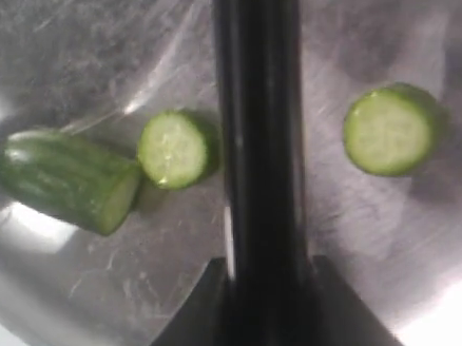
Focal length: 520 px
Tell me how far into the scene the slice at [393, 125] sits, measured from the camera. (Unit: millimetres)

That's 125 mm.

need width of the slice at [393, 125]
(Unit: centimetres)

That'd be about 2.2 cm.

